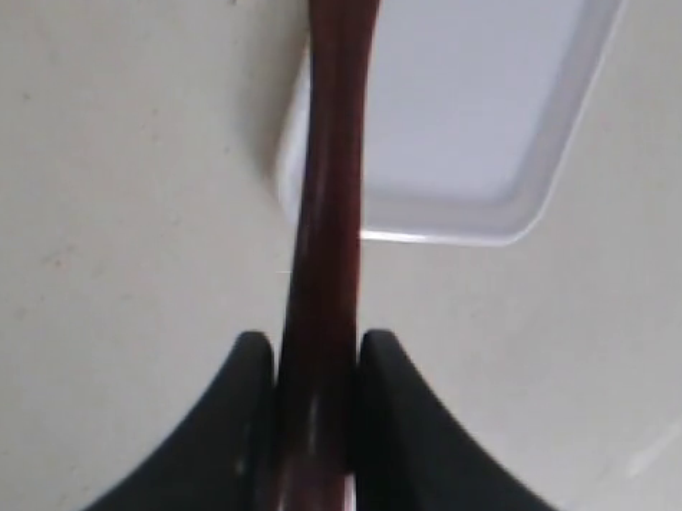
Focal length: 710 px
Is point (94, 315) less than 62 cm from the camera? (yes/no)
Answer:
yes
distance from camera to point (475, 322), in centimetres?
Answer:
44.3 cm
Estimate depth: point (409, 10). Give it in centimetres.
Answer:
31.2 cm
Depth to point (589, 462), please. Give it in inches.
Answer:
24.6 in
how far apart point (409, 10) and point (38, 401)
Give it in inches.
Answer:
8.9 in
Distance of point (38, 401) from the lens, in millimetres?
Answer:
280 mm
